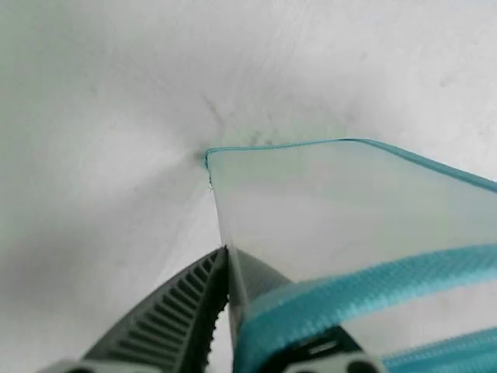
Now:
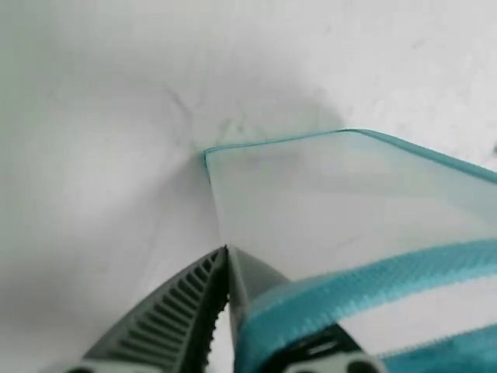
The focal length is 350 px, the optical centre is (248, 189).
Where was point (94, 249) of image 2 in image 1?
[116, 240]
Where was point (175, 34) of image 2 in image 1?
[220, 44]
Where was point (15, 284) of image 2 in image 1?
[34, 266]
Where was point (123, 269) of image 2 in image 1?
[141, 263]
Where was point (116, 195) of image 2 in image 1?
[144, 190]
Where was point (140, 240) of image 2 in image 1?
[162, 236]
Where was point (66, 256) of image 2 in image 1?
[88, 244]
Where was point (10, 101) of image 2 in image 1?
[53, 88]
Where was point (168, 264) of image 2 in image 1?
[186, 263]
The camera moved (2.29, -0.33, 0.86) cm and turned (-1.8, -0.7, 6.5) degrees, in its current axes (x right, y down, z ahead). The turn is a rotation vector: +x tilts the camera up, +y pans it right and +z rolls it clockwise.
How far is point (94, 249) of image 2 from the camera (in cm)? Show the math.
Same point in image 1: (116, 240)
Lens distortion: small
Without the rotation = (116, 240) rotated by (1.8, 0.7, -6.5) degrees = (127, 243)
Shift in x = 127 − 94 = 33 px
Pixels from centre = 127 − 248 = -121 px
Depth = (focal length × move right − pixels from centre × move ahead) ÷ shift = (350 × 2.29 − (-121) × 0.86) ÷ 33 = (801.5 − (-104.06)) ÷ 33 = 905.56 ÷ 33 = 27.4 cm
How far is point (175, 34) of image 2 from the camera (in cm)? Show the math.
Same point in image 1: (220, 44)
Lens distortion: small
Without the rotation = (220, 44) rotated by (1.8, 0.7, -6.5) degrees = (207, 35)
Shift in x = 207 − 175 = 32 px
Pixels from centre = 207 − 248 = -41 px
Depth = (focal length × move right − pixels from centre × move ahead) ÷ shift = (350 × 2.29 − (-41) × 0.86) ÷ 32 = (801.5 − (-35.26)) ÷ 32 = 836.76 ÷ 32 = 26.1 cm
